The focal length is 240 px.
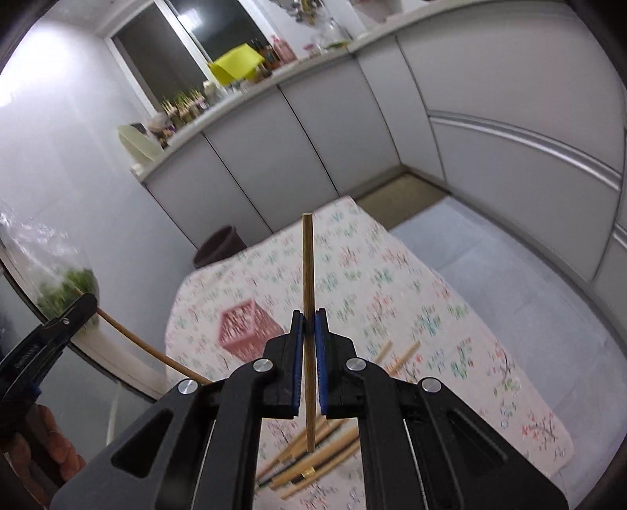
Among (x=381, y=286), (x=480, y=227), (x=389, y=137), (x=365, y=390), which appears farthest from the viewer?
(x=389, y=137)

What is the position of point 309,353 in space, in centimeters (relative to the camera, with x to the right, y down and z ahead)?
(0.0, 5.0, 12.5)

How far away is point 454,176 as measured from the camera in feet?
2.59

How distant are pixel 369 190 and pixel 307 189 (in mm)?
347

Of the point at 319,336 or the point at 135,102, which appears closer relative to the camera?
the point at 319,336

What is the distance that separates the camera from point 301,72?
2.765ft

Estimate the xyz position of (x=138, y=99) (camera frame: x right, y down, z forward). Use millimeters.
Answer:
(-1257, -1186, 1133)

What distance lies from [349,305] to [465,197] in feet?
2.46

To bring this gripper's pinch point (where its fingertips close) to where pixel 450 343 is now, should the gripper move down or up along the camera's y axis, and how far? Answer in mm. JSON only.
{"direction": "down", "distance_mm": 74}

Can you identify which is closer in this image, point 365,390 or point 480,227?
point 365,390

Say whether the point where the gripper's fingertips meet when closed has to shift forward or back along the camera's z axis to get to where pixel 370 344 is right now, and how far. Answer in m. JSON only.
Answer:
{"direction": "forward", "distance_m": 0.207}

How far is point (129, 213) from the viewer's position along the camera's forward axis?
78.6 centimetres

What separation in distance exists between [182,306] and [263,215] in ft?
2.26

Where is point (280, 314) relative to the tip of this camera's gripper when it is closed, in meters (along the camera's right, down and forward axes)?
(-0.060, 0.071, 0.347)

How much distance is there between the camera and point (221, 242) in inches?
44.45

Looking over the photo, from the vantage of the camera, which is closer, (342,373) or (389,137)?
(342,373)

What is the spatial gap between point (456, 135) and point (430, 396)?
0.86 m

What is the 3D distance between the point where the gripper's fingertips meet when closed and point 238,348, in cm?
27.1

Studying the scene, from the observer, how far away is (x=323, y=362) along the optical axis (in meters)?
0.08

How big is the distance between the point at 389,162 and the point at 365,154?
0.497 feet

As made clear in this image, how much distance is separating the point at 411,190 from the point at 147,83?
1.96 meters

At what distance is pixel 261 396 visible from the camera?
66mm

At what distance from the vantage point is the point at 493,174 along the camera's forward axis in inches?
22.10

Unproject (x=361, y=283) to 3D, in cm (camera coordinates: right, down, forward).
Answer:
(9.4, 4.0, 43.2)

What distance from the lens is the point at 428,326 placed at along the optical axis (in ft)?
1.00

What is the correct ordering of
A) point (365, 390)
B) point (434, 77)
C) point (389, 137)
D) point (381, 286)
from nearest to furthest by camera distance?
point (365, 390) < point (381, 286) < point (434, 77) < point (389, 137)

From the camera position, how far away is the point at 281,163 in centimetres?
107.4
